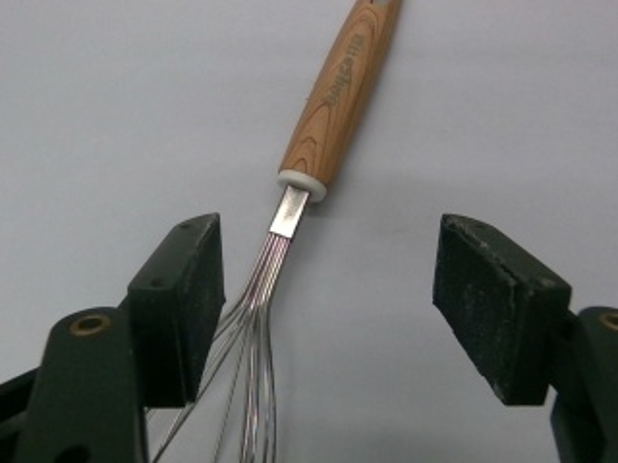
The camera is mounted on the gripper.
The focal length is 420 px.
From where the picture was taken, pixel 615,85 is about 17.4 cm away.
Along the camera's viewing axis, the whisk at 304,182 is 15.8 cm out.
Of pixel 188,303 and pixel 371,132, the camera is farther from pixel 371,132.
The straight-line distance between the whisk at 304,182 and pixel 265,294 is 4.5 cm.
